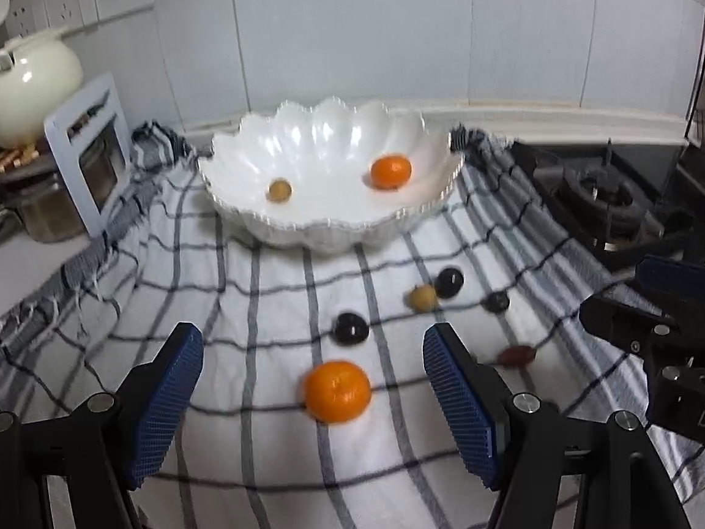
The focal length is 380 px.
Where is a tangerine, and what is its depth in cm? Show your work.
Position in the image: (390, 172)
Endpoints: (367, 172), (412, 172)
Apparent span = 412 - 367 = 45 px
Real span: about 5.2 cm
Distance = focal length * real span / apparent span = 380 * 5.2 / 45 = 43.9 cm
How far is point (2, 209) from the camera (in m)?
0.381
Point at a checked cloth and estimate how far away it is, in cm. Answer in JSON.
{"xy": [256, 457], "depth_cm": 21.7}
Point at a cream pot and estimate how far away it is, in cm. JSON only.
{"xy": [27, 83], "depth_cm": 31.3}
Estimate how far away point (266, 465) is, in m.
0.212
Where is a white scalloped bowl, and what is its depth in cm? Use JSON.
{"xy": [330, 180], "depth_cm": 45.9}
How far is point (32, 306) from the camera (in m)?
0.314
